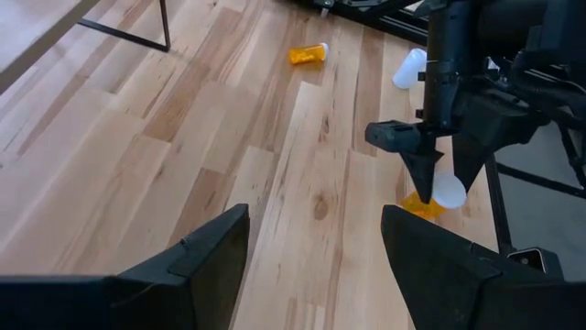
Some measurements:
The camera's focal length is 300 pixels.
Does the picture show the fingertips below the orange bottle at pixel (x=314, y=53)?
yes
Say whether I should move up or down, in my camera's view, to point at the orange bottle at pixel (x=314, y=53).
up
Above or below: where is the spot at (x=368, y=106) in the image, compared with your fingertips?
above
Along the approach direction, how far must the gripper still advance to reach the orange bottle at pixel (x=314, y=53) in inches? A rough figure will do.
17
